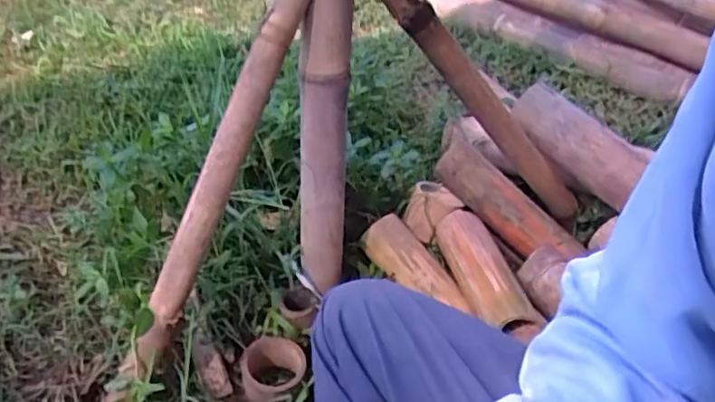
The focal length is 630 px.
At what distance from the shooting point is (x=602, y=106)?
1303 millimetres

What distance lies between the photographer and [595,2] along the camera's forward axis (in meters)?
1.465

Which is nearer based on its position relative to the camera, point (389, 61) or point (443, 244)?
point (443, 244)

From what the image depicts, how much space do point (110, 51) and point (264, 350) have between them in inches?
28.80

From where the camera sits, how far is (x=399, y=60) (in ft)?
4.470

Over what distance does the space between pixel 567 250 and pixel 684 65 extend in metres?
0.717

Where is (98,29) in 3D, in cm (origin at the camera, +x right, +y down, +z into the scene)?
(-52.0, -34.4, 126.7)

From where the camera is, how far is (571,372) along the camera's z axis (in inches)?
14.72

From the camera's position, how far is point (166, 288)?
68.6cm

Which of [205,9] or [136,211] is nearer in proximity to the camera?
[136,211]

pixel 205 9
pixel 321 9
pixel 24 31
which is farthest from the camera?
pixel 205 9

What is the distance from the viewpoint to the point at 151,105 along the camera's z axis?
106.3 centimetres

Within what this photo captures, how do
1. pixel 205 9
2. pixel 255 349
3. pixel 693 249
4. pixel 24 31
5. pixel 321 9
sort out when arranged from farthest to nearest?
pixel 205 9
pixel 24 31
pixel 255 349
pixel 321 9
pixel 693 249

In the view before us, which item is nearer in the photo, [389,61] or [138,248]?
[138,248]

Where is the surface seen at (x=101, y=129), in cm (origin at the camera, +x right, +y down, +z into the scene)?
(-38.8, -10.8, 96.0)

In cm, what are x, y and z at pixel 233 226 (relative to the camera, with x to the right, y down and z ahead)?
(-16.5, 3.4, 84.0)

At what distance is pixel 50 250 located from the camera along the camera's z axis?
84.9cm

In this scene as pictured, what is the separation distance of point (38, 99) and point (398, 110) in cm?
62.1

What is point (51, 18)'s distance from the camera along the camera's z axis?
1.279 metres

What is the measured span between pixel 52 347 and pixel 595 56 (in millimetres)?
1199

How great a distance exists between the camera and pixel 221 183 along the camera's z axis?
0.668 metres

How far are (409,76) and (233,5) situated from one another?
456mm

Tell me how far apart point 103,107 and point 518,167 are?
65.6 cm
